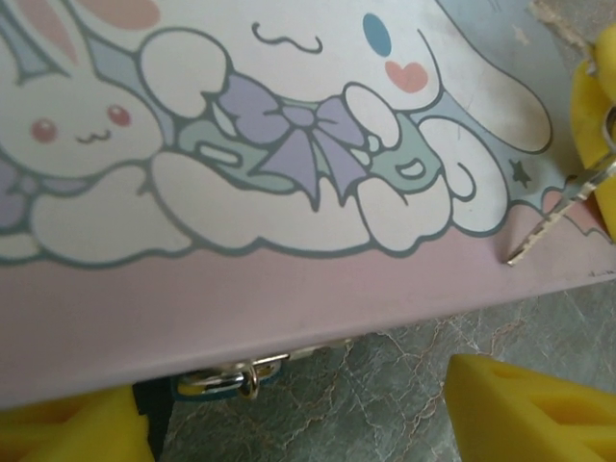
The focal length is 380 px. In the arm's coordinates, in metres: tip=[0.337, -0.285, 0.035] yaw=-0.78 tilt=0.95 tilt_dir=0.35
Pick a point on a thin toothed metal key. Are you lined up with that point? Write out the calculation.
Thin toothed metal key: pixel (576, 192)
Spot straight below the gripper: (269, 374)
Offset right in the picture ~ 0.022 m
Offset up in the picture ~ 0.027 m
Picture right, in the arm's axes = (cos(yaw), sin(yaw)) = (cos(-0.78), sin(-0.78)) = (0.711, -0.703)
Picture up, in the arm's axes = (-sin(yaw), cos(yaw)) = (0.703, 0.711)
Move = offset right * picture right + offset up * picture up = 0.022 * (0.711, -0.703) + 0.027 * (0.703, 0.711) = (0.035, 0.004) m
Target = tip + move = (0.337, -0.285) + (0.035, 0.004) = (0.372, -0.281) m
Length of the move = sqrt(0.035**2 + 0.004**2) = 0.035 m
Lined up (within 0.02 m)? 0.035 >= 0.02, so no
